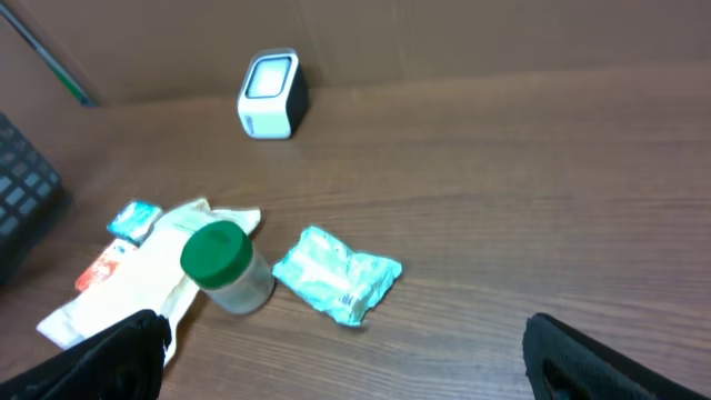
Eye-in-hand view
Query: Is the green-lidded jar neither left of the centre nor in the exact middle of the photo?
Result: No
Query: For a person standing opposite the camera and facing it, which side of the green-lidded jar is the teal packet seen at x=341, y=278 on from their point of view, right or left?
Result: Left
